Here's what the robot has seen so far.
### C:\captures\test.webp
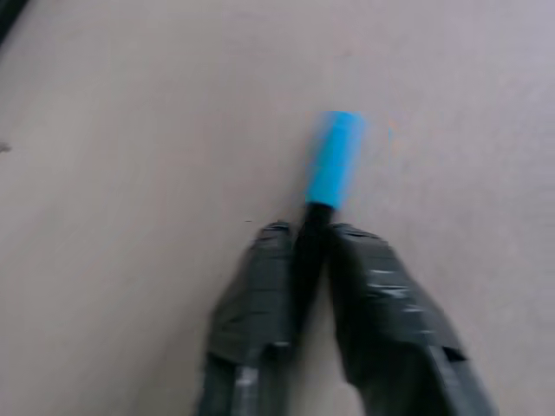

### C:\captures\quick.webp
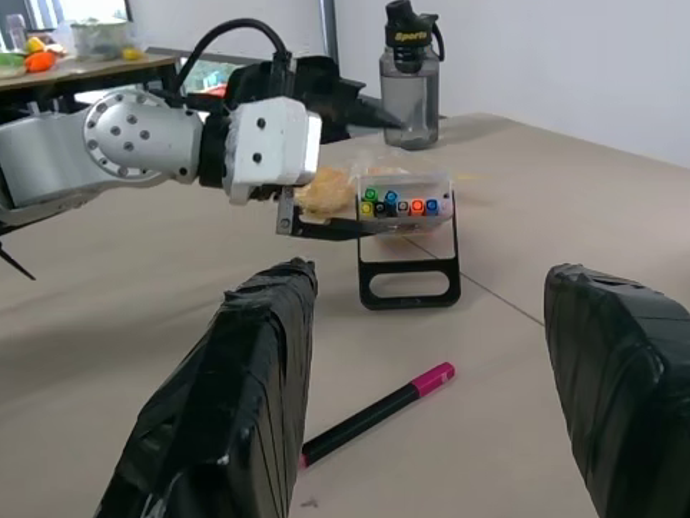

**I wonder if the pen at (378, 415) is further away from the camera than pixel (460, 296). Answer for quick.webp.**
no

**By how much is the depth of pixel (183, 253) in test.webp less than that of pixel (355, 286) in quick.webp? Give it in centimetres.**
36.7 centimeters

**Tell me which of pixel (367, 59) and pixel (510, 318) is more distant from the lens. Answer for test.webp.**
pixel (367, 59)

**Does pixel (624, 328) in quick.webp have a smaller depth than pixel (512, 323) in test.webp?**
yes

